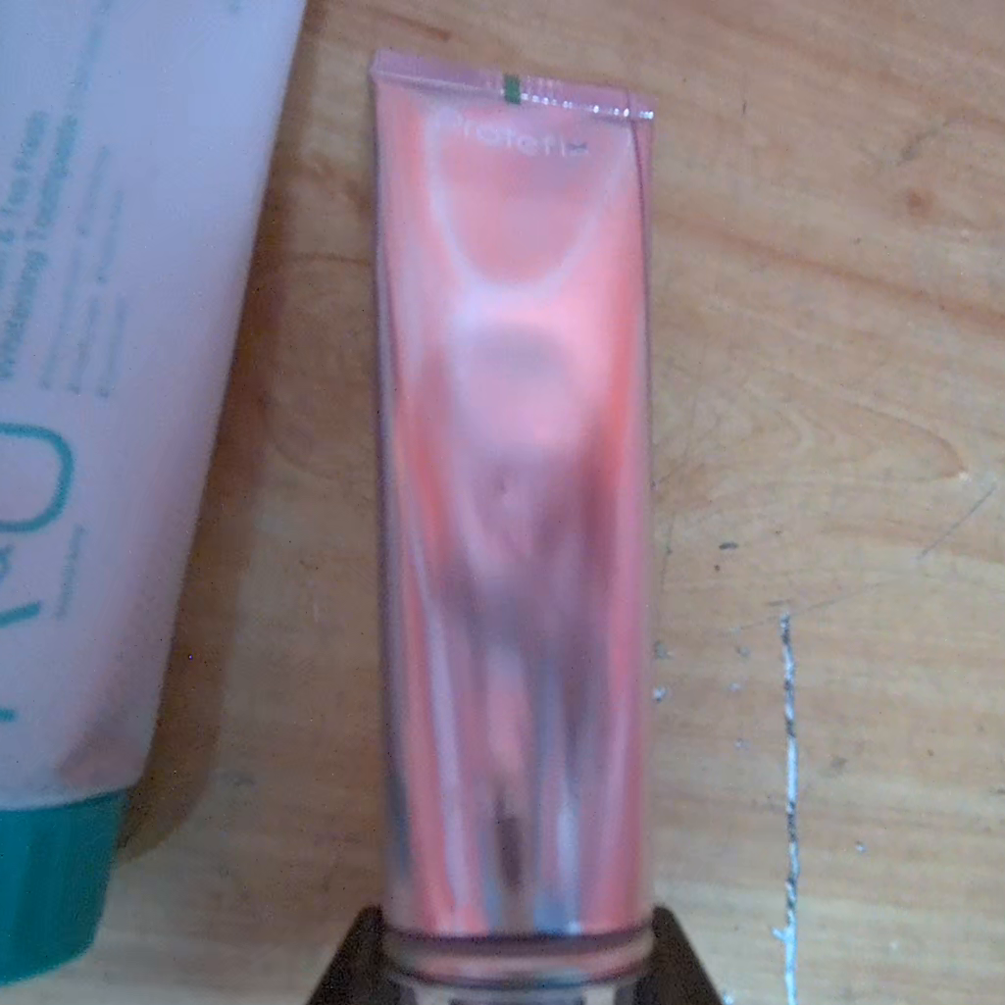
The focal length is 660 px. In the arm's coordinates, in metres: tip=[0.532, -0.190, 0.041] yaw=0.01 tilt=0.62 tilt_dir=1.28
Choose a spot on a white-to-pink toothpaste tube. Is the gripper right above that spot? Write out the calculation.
White-to-pink toothpaste tube: pixel (74, 357)
Spot straight below the gripper: (507, 946)
Offset right in the image: about -0.061 m
Offset up in the image: about 0.077 m
Image right, in the arm's axes = (cos(yaw), sin(yaw)) = (cos(0.01), sin(0.01)) = (1.000, 0.010)
Image up, in the arm's axes = (-sin(yaw), cos(yaw)) = (-0.010, 1.000)
Move = offset right * image right + offset up * image up = -0.061 * (1.000, 0.010) + 0.077 * (-0.010, 1.000) = (-0.062, 0.076) m
Goal = tip + move = (0.532, -0.190) + (-0.062, 0.076) = (0.470, -0.114) m
Length of the move = sqrt((-0.062)^2 + 0.076^2) = 0.098 m
Lined up (within 0.02 m)? 0.098 >= 0.02, so no
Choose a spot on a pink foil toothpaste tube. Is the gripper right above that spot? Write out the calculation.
Pink foil toothpaste tube: pixel (557, 811)
Spot straight below the gripper: (507, 946)
Offset right in the image: about 0.005 m
Offset up in the image: about 0.018 m
Image right, in the arm's axes = (cos(yaw), sin(yaw)) = (cos(0.01), sin(0.01)) = (1.000, 0.010)
Image up, in the arm's axes = (-sin(yaw), cos(yaw)) = (-0.010, 1.000)
Move = offset right * image right + offset up * image up = 0.005 * (1.000, 0.010) + 0.018 * (-0.010, 1.000) = (0.005, 0.018) m
Goal = tip + move = (0.532, -0.190) + (0.005, 0.018) = (0.537, -0.172) m
Length of the move = sqrt(0.005^2 + 0.018^2) = 0.019 m
Lined up (within 0.02 m)? 0.019 < 0.02, so yes
